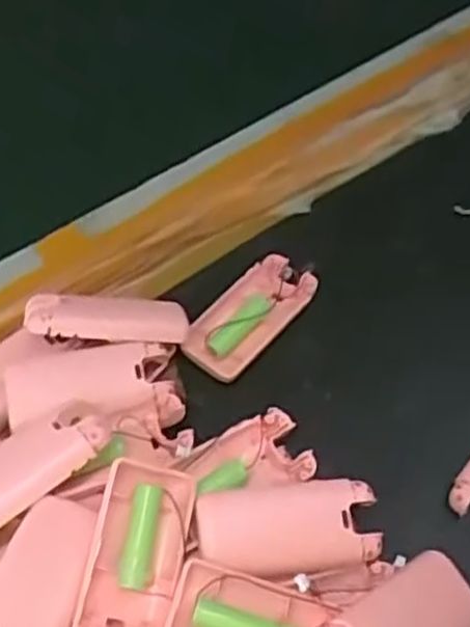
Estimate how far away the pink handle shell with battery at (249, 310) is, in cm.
48.3
